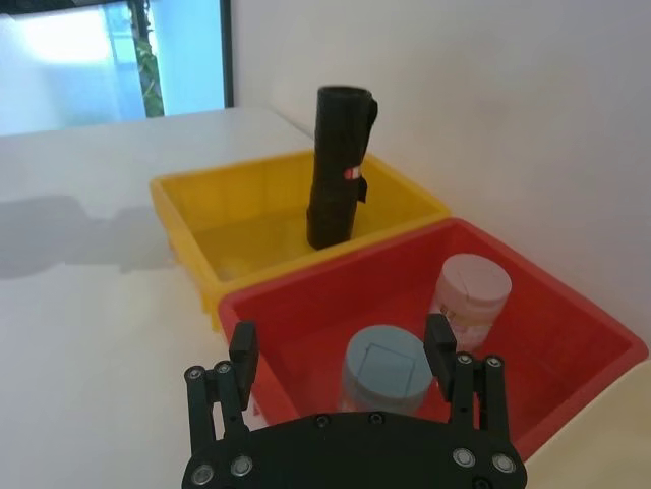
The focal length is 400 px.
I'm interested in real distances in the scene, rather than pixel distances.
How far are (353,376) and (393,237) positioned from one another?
0.489ft

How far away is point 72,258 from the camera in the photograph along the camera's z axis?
382 millimetres

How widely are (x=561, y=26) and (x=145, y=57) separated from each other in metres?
2.074

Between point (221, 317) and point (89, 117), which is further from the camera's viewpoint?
point (89, 117)

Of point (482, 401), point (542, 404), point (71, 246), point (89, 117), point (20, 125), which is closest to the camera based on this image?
point (482, 401)

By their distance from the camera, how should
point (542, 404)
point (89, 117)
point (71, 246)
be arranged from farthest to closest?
point (89, 117) → point (71, 246) → point (542, 404)

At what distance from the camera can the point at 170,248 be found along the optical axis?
405mm

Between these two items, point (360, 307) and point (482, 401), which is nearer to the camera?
point (482, 401)

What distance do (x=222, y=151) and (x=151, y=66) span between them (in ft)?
5.654

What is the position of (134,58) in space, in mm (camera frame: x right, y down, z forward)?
(-931, -899, 1917)

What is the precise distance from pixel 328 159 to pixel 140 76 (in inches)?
79.00

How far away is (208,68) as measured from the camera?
2.955 feet

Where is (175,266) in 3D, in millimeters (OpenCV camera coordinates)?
(-145, 21, 381)

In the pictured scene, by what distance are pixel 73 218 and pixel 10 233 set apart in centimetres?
5.7

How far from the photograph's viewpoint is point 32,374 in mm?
288

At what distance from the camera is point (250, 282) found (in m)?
0.274

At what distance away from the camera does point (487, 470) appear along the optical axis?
0.099 m

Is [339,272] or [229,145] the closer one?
[339,272]

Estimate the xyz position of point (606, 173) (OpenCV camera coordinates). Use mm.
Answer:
(233, -59, 329)

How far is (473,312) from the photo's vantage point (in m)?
0.274

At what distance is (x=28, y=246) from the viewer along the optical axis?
15.41 inches

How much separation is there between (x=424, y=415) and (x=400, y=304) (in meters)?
0.104

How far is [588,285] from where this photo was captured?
1.196 feet
